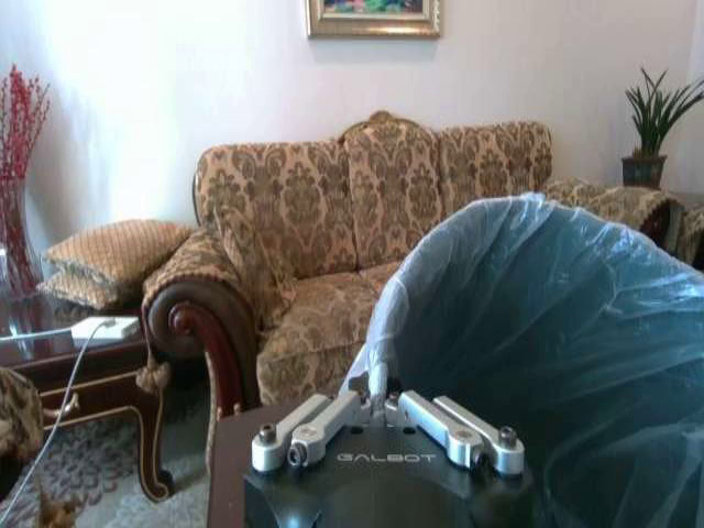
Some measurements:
Point [405, 108] or point [622, 33]: which one is farther away from the camera? Tell me briefly.
Of point [405, 108] and point [622, 33], the one farther from the camera is point [622, 33].
Depth check: which is nearer the camera, point [211, 476] or point [450, 177]? Tell me briefly.
Between point [211, 476] and point [450, 177], the one that comes first in depth is point [211, 476].
I'm trying to tell which is farther from the camera, point [26, 204] or point [219, 250]. Tell me briefly.
Of point [26, 204] and point [219, 250], the one with the larger depth is point [26, 204].
